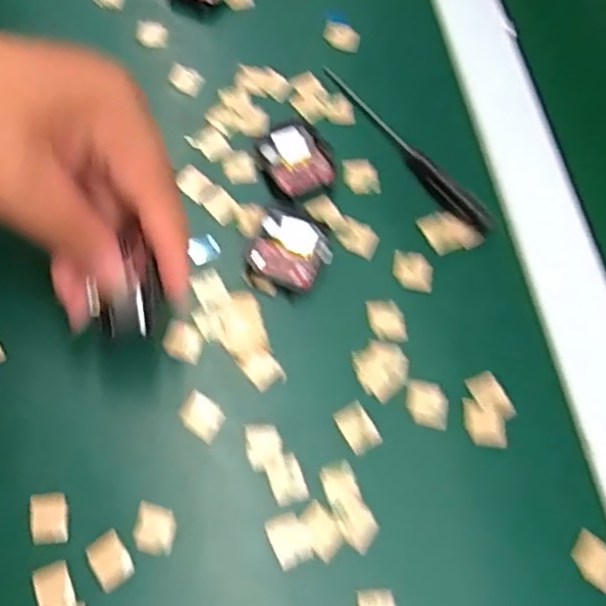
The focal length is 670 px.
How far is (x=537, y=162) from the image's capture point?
1.346ft

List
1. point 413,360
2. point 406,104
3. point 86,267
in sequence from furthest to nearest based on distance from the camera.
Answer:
point 406,104, point 413,360, point 86,267

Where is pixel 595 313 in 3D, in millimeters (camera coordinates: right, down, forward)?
(152, 4, 377)

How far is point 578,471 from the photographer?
352mm

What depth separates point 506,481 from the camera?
34.1 cm

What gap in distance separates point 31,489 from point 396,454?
6.81 inches

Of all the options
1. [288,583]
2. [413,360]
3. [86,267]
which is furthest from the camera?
[413,360]

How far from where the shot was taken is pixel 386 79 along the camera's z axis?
406 millimetres

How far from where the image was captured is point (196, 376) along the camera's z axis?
0.33 m

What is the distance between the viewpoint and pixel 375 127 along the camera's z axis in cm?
39.4

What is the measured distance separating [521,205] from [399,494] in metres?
0.19

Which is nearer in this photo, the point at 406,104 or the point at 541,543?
the point at 541,543

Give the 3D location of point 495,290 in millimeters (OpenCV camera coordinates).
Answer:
(99, -8, 368)

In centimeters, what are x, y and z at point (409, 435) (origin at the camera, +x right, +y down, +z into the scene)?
(5.0, 6.3, 34.1)

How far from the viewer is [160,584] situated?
12.06 inches

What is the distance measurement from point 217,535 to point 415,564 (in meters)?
0.09

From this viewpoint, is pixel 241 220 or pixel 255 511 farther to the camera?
pixel 241 220

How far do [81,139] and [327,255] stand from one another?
0.15 m

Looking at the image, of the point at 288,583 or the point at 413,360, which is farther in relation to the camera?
the point at 413,360

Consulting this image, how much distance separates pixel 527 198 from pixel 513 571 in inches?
7.94

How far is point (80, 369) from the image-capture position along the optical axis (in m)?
0.33

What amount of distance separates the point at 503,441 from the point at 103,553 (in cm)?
19.6

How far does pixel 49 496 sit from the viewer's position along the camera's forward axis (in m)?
0.30
